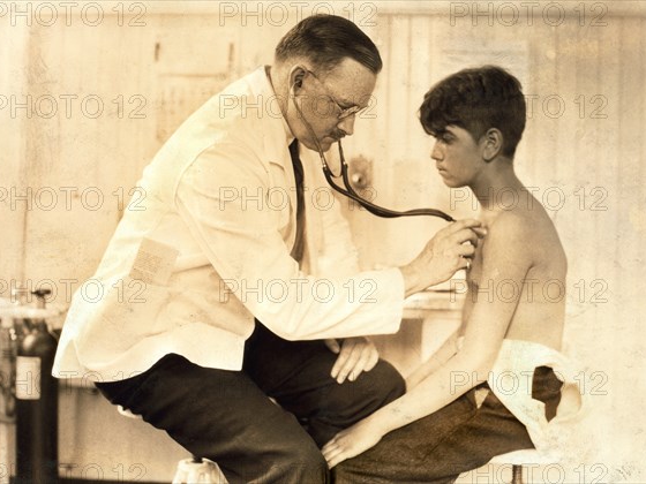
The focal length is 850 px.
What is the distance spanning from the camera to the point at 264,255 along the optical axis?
6.44 ft

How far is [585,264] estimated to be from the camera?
2106mm

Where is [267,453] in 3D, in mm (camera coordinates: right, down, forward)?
(-128, 484, 1949)

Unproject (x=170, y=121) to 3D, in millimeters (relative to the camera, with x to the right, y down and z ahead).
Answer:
(-383, -302, 2141)

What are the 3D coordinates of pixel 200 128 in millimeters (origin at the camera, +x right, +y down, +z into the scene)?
(-297, -275, 2064)

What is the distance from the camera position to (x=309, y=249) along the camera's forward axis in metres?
2.06

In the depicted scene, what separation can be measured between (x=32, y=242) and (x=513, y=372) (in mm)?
1250

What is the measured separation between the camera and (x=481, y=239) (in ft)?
6.72

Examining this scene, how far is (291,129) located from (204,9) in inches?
15.5

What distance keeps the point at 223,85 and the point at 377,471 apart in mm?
1017

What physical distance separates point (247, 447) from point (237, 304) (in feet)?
1.09

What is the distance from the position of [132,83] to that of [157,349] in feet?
2.23

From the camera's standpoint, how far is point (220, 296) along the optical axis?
2026 mm

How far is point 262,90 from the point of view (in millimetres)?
2070

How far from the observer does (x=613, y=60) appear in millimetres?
2115

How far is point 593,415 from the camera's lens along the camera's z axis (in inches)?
83.7

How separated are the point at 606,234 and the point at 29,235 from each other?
4.79ft

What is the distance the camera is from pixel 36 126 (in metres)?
2.20
